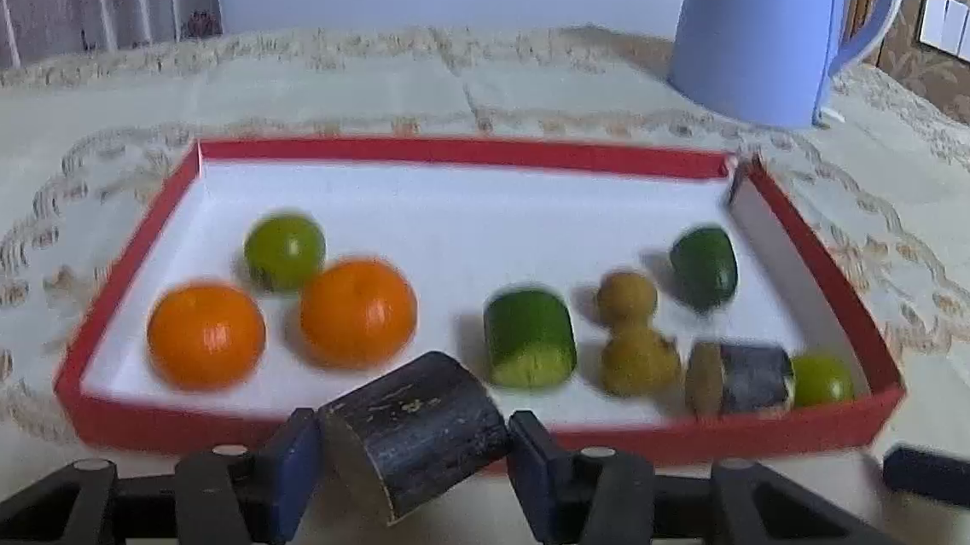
To put the lime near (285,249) at the image centre by turning the camera, should the camera turn right or left?

left

Starting above the lime, does the gripper need to move right in the image to reach the blue electric kettle?

yes

In a camera coordinate system whose z axis points into the scene, would the blue electric kettle sit at a higher z than the lime?

yes

If fog creeps into the image from the bottom edge, which of the blue electric kettle or the lime is swallowed first?

the lime

Does dragging the blue electric kettle rightward take it away from the middle of the image?

yes

Would the claim that the lime is larger than the blue electric kettle be incorrect for the real objects?

yes

